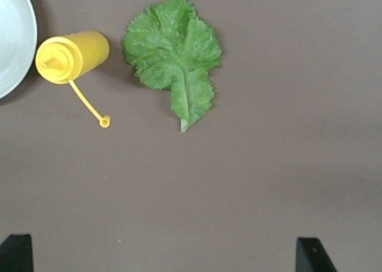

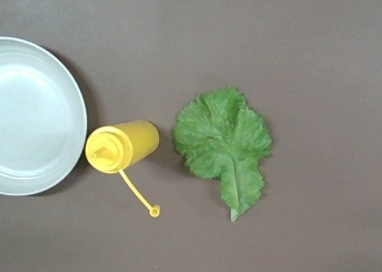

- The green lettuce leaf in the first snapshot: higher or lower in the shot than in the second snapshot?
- higher
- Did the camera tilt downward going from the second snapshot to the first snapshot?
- yes
